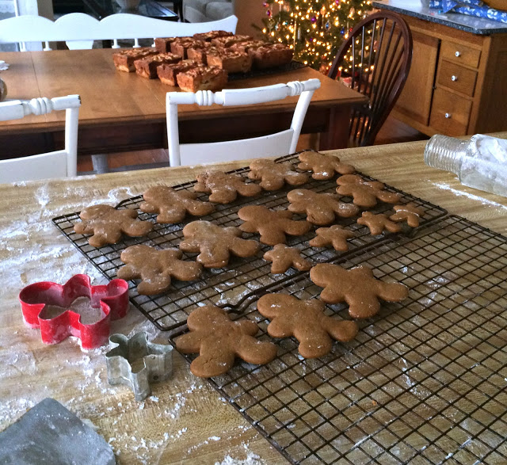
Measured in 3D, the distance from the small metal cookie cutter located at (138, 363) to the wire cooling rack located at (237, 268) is 195 millimetres.
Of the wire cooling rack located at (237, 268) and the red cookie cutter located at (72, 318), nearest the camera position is the red cookie cutter.
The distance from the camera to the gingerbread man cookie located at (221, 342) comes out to 838 millimetres.
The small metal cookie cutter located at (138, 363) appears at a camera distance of 830 millimetres.
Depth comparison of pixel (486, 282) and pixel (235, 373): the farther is pixel (486, 282).
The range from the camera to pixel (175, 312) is 895 millimetres.
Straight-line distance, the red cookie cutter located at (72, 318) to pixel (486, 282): 449 millimetres.
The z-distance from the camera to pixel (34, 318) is 869 millimetres.
